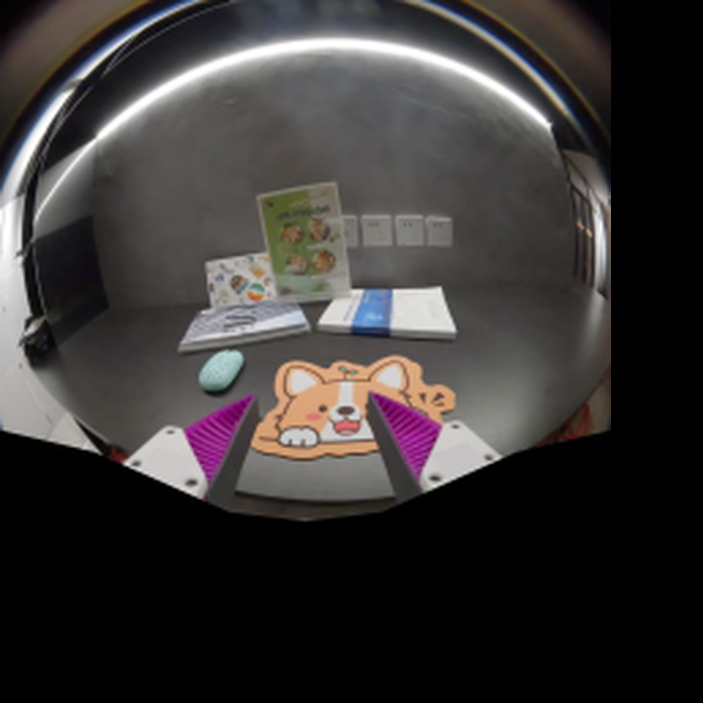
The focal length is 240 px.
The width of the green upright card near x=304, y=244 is 196mm.
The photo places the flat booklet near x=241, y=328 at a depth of 538mm.
